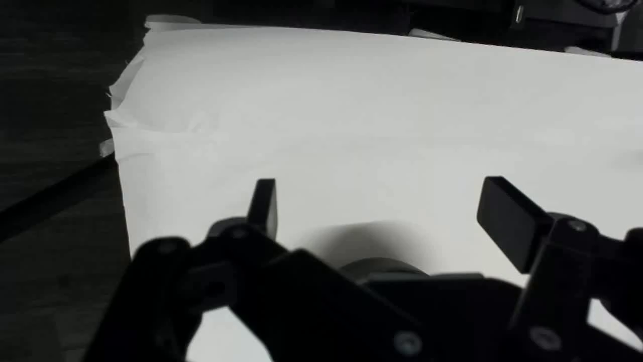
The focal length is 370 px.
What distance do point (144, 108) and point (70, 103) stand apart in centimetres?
103.5

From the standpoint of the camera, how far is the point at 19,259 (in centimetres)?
127.6

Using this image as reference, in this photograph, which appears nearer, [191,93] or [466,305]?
[466,305]

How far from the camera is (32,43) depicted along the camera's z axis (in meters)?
1.15

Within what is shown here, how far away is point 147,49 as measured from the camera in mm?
384

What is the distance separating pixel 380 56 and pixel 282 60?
0.358ft

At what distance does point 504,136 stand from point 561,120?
0.246 feet

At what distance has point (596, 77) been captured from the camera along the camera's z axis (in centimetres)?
44.4

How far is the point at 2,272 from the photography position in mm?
1278

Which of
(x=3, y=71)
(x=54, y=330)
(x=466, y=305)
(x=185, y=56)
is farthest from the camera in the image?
(x=54, y=330)

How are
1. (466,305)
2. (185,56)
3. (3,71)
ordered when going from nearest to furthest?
(466,305) < (185,56) < (3,71)

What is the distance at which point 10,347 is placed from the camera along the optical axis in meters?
1.33

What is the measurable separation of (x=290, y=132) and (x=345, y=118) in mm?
64

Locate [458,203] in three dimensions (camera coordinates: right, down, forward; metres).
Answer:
(0.165, 0.026, 0.449)

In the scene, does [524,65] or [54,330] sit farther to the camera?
[54,330]

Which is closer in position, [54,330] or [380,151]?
[380,151]

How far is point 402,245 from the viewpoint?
45.0 cm

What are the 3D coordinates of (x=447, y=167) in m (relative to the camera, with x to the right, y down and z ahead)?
(0.148, -0.017, 0.439)

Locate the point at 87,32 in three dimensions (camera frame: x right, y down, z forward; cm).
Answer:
(-74.1, -46.8, 115.7)

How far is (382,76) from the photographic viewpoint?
16.29 inches

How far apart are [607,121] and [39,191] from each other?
1499 millimetres

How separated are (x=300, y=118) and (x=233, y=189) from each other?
110 mm

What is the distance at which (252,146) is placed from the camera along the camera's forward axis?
16.13 inches
